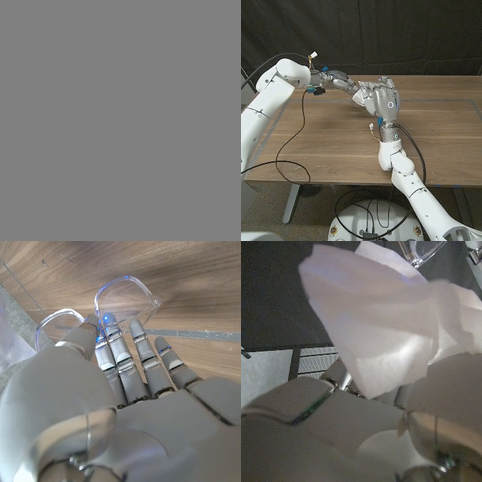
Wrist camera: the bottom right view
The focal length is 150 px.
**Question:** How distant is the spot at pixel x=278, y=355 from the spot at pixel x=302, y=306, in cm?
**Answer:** Best guess: 95.2 cm.

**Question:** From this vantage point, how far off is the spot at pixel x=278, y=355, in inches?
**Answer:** That's 59.1 in.

